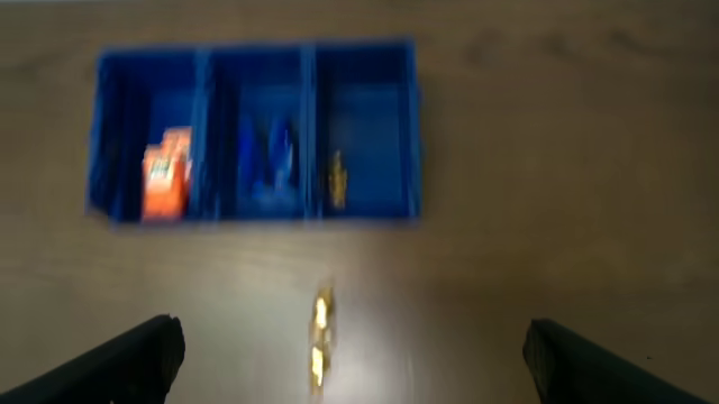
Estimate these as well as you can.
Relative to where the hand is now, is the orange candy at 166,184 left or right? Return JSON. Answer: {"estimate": "left"}
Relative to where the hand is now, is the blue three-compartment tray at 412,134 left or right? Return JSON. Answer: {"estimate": "right"}
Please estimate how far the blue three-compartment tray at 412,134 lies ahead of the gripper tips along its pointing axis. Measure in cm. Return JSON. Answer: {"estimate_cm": 24.9}
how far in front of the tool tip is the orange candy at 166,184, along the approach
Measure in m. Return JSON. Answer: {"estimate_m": 0.251}
